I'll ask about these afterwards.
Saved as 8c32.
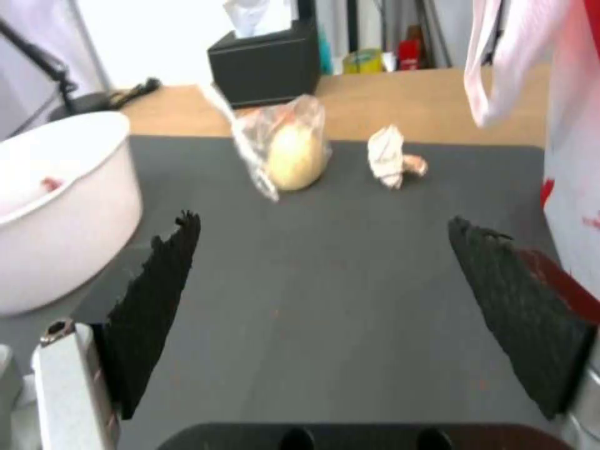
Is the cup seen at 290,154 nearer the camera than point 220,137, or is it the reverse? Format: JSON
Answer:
{"value": "cup seen at 290,154"}
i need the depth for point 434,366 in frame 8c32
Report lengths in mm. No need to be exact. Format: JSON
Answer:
{"value_mm": 228}
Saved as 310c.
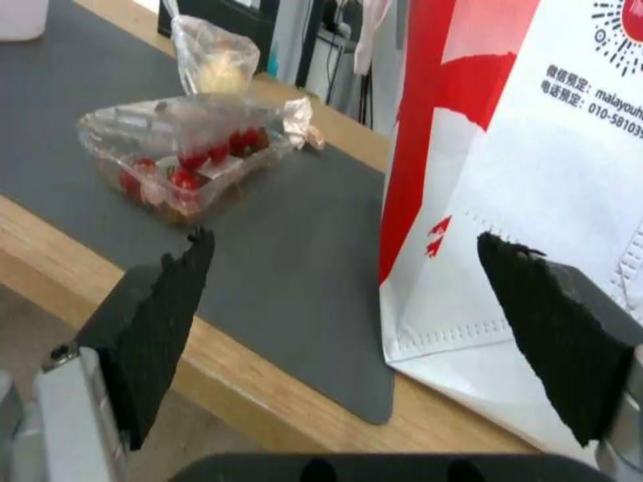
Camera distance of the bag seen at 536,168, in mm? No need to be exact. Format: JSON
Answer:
{"value_mm": 177}
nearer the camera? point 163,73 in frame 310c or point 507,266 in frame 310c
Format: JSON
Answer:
{"value": "point 507,266 in frame 310c"}
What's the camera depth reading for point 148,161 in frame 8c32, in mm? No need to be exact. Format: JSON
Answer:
{"value_mm": 530}
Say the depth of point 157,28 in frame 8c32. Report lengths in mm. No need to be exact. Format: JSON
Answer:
{"value_mm": 799}
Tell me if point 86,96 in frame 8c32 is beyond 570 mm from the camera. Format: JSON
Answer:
{"value": true}
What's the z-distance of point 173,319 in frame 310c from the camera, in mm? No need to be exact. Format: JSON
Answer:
{"value_mm": 94}
